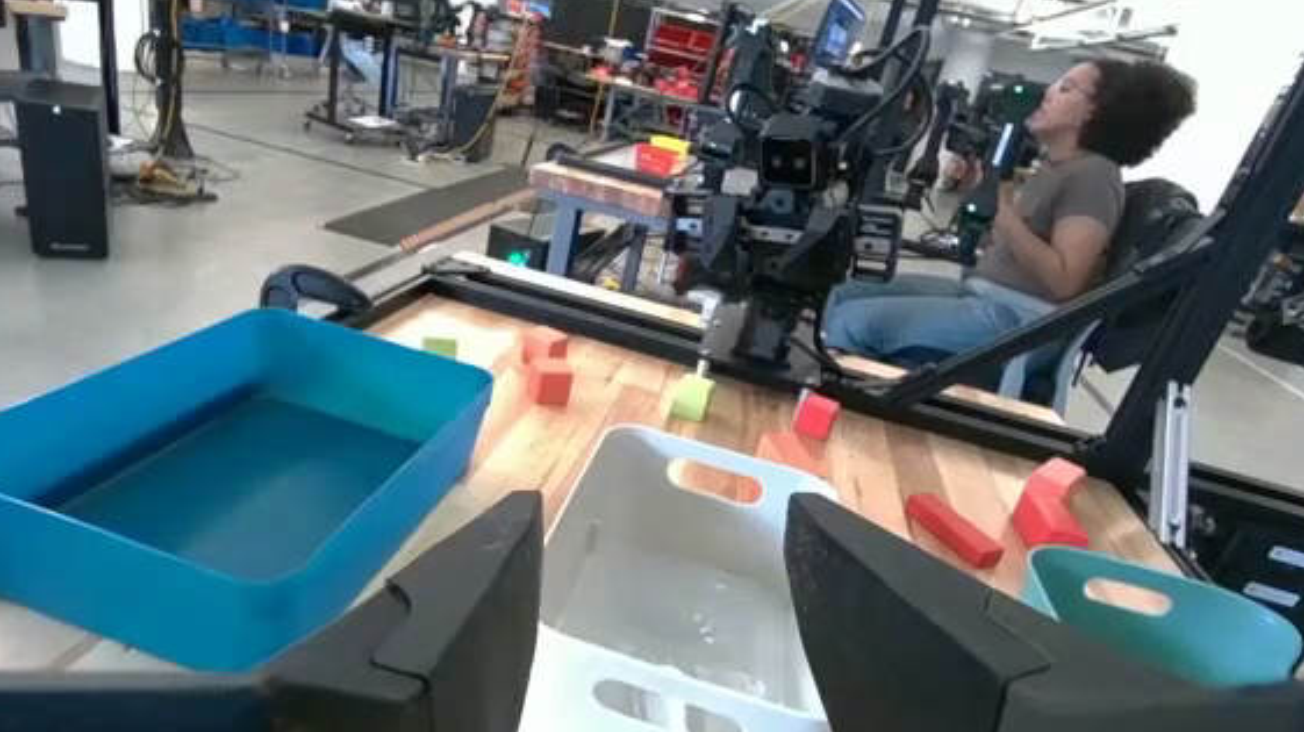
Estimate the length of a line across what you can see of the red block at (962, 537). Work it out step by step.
Physical size ≈ 7.6 cm
Endpoints: (910, 498), (995, 563)
Size in the image = √((995 − 910)² + (563 − 498)²) = 107 px
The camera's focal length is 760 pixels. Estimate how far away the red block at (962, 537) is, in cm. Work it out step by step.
Distance from the camera = focal length × physical size ÷ size in the image = 760 × 7.6 ÷ 107 = 54.0 cm
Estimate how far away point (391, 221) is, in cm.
374.4
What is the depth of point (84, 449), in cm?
40.1
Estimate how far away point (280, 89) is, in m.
5.361
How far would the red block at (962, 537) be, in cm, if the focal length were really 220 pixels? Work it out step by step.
Distance from the camera = focal length × physical size ÷ size in the image = 220 × 7.6 ÷ 107 = 15.6 cm
